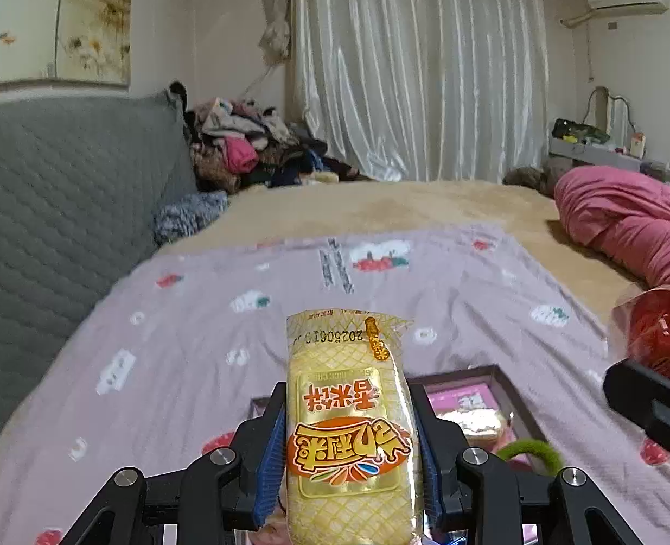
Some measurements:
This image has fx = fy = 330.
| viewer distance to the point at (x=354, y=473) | 7.8 centimeters. |
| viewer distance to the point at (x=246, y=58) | 212.3 centimeters. |
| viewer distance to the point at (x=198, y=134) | 159.5 centimeters. |
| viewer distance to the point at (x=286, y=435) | 9.1 centimeters. |
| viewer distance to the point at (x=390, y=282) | 62.0 centimeters. |
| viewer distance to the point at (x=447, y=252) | 72.4 centimeters. |
